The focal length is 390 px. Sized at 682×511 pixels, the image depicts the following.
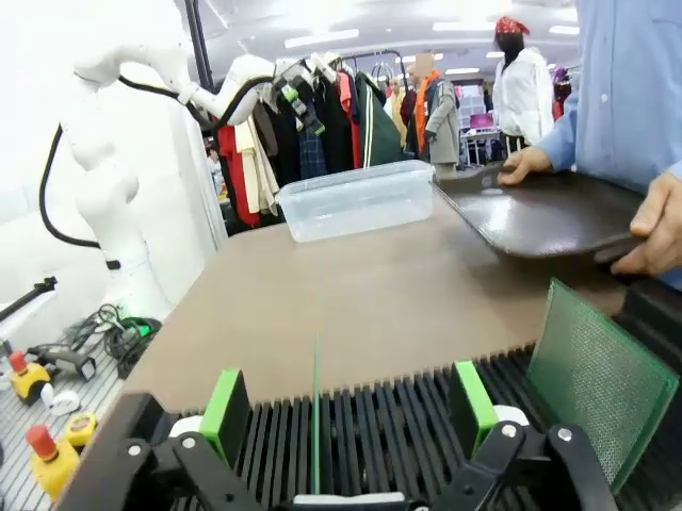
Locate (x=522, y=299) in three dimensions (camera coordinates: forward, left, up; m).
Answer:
(0.394, -0.201, -0.040)

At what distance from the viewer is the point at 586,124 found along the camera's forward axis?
0.52 m

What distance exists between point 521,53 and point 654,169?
2.12 m

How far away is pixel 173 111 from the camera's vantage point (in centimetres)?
178.9

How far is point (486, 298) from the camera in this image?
415 mm

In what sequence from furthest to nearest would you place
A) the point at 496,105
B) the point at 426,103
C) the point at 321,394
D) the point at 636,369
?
1. the point at 426,103
2. the point at 496,105
3. the point at 321,394
4. the point at 636,369

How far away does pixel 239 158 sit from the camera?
1987 millimetres

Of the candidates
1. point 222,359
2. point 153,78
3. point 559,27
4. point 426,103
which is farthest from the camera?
point 559,27

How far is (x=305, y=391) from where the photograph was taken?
0.32 meters

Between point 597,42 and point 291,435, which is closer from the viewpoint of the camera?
point 291,435

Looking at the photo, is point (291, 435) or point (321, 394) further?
point (321, 394)

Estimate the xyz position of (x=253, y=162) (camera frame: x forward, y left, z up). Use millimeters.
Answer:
(1942, 469, 535)

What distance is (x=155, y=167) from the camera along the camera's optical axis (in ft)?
5.83

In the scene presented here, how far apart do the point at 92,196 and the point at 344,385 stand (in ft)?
2.42

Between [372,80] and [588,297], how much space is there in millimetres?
1796

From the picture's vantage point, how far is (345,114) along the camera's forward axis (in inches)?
72.27

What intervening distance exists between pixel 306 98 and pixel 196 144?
1.53 m

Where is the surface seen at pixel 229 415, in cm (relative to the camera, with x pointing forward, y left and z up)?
(11.5, 3.7, -5.0)

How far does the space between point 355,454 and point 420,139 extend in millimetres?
3426

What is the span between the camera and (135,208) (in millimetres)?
1806

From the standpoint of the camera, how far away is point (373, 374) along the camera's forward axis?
327 millimetres

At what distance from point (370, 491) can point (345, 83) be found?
191.7cm

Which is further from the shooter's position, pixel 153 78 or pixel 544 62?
pixel 544 62
